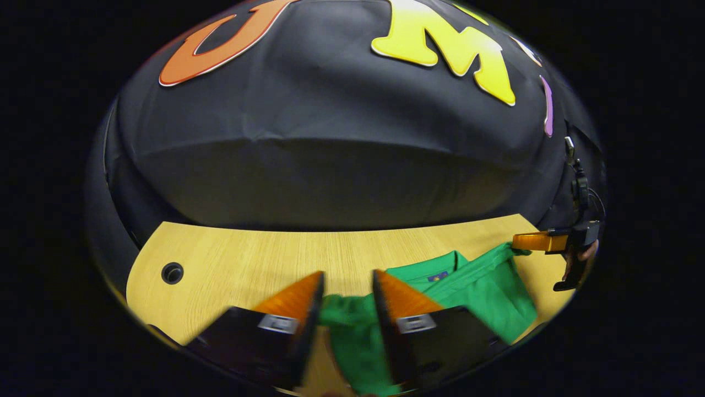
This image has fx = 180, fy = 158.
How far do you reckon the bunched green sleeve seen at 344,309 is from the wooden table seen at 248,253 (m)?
approx. 0.169 metres
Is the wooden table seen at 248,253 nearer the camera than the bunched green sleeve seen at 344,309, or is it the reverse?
the bunched green sleeve
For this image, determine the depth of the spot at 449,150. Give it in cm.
approx. 24.6 centimetres
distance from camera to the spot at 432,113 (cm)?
approx. 21.0 centimetres
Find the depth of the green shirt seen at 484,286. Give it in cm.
approx. 18.6 centimetres
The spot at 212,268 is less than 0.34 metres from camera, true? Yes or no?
yes
